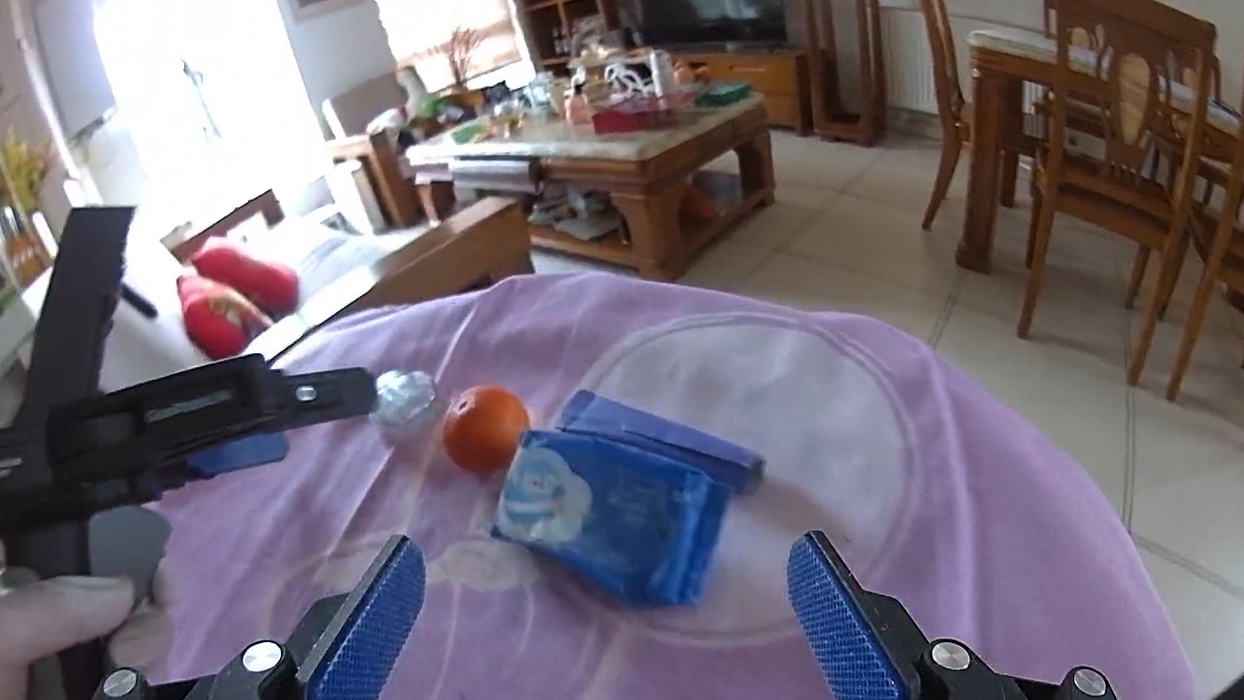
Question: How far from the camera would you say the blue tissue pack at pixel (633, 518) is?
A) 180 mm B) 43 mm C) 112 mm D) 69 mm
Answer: A

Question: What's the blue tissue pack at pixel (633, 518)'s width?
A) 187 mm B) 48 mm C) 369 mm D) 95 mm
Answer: B

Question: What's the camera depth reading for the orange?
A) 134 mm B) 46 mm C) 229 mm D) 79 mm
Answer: C

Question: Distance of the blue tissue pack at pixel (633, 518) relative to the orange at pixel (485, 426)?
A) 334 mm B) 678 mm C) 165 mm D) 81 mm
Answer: D

